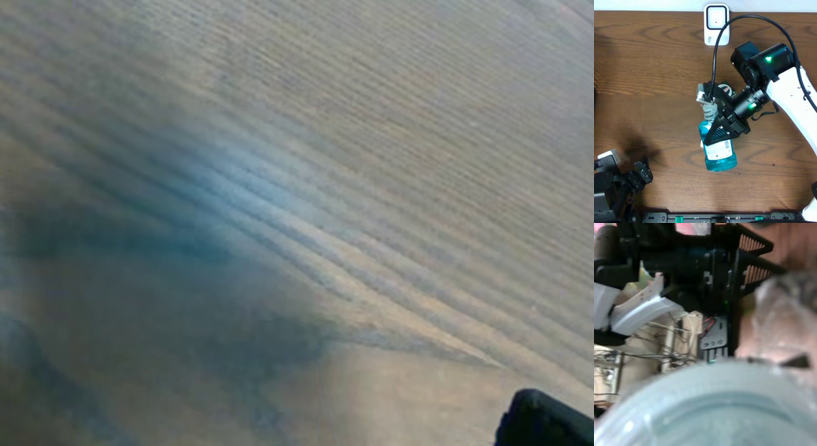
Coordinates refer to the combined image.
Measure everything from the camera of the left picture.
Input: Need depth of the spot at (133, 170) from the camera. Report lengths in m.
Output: 0.191 m from the camera.
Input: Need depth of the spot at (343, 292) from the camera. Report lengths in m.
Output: 0.216 m from the camera.
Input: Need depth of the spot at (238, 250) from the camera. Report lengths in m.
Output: 0.201 m from the camera.
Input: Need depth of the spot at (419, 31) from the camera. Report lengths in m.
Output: 0.274 m from the camera.
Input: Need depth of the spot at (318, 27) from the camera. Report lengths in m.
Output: 0.247 m from the camera.
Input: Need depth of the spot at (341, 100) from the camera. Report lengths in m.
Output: 0.241 m from the camera.
